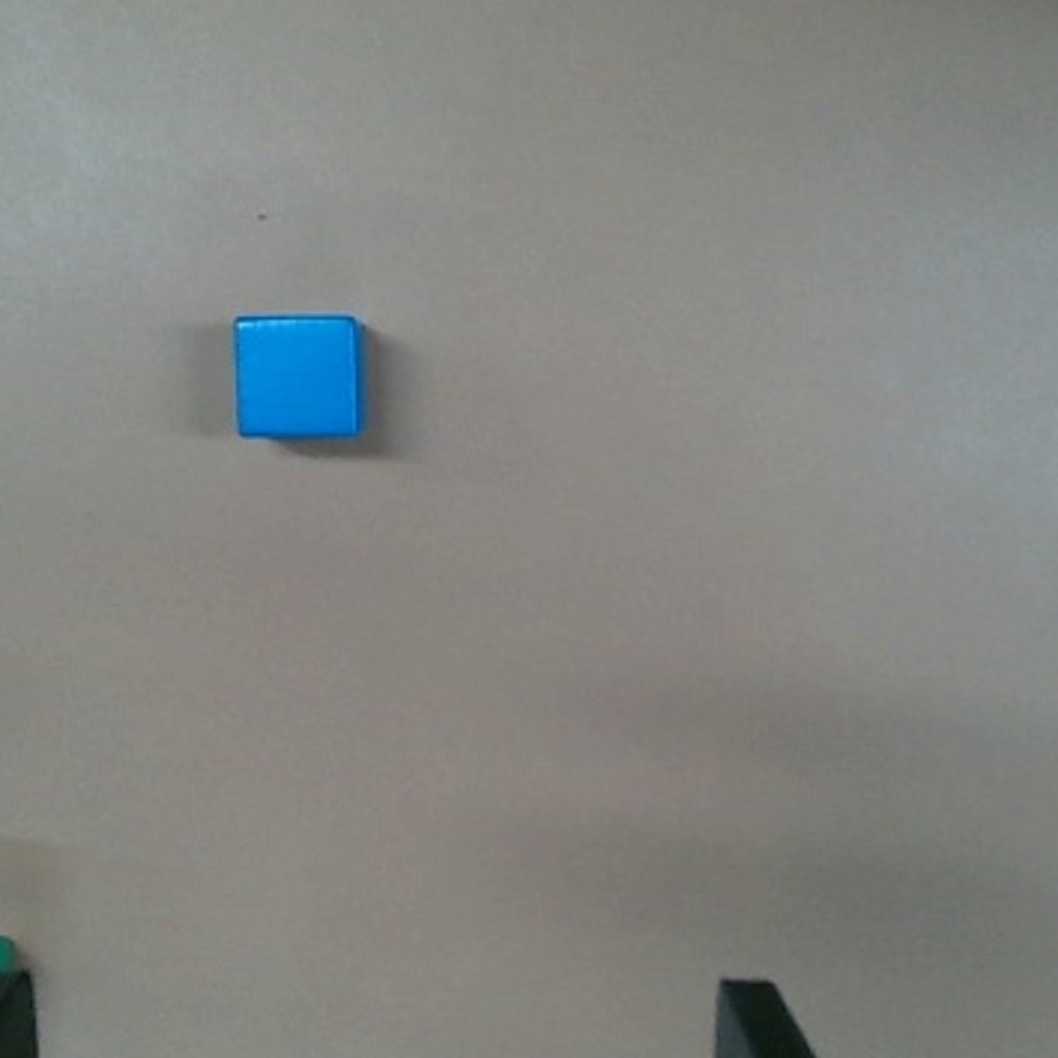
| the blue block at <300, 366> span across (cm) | 5.0 |
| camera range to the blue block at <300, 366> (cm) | 47.4 |
